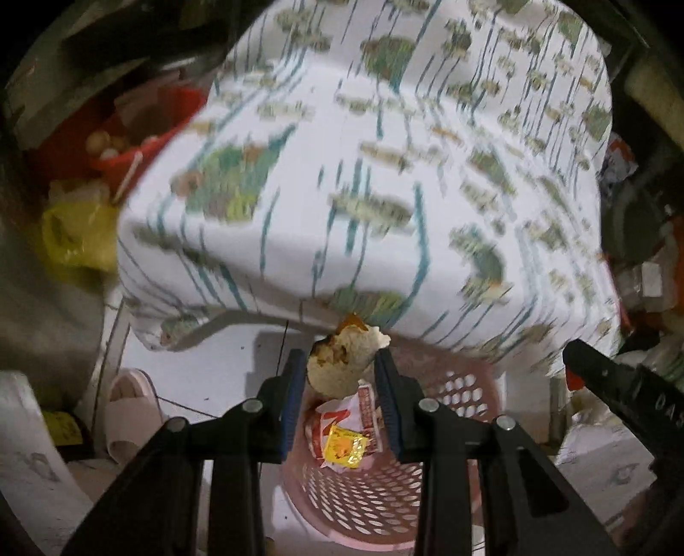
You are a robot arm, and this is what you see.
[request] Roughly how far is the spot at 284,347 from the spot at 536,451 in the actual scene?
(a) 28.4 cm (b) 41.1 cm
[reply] (b)
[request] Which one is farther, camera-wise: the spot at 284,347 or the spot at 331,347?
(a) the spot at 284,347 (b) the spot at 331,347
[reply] (a)
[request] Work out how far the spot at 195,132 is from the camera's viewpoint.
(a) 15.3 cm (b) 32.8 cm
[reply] (a)
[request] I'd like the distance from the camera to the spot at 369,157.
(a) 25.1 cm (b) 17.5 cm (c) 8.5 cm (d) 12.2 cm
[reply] (b)
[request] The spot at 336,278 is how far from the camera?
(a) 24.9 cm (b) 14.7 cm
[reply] (b)
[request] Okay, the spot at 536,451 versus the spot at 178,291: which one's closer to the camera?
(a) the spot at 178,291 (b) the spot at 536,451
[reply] (b)
